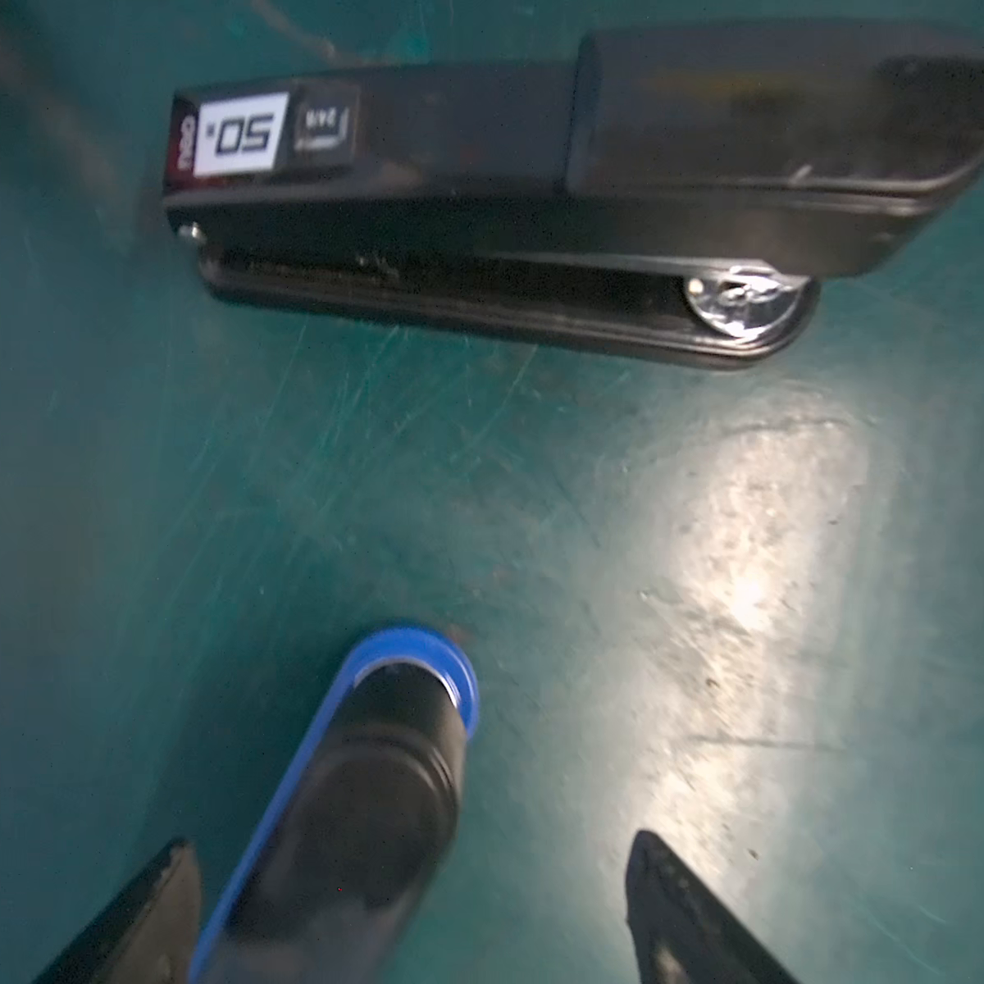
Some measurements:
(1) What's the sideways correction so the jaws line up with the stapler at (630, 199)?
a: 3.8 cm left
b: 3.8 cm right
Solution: b
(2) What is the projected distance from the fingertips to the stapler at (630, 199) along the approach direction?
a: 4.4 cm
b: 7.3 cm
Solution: a
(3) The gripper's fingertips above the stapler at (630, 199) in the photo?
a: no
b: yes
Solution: a
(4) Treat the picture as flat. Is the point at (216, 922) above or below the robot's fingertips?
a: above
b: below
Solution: b
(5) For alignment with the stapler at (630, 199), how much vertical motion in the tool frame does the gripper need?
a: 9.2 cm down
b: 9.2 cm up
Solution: b
